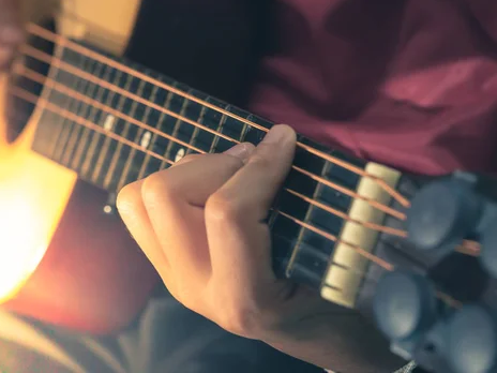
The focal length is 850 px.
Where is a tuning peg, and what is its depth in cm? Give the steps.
Position in the image: (442, 214)
Opposite edges: (411, 241), (471, 190)
Apparent size = sqrt((471 - 411)**2 + (241 - 190)**2) = 79 px
True size ~ 2.2 cm
Distance = focal length * true size / apparent size = 850 * 2.2 / 79 = 23.7 cm
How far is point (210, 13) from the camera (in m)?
0.350
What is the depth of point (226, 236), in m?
0.268
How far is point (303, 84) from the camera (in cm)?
33.6
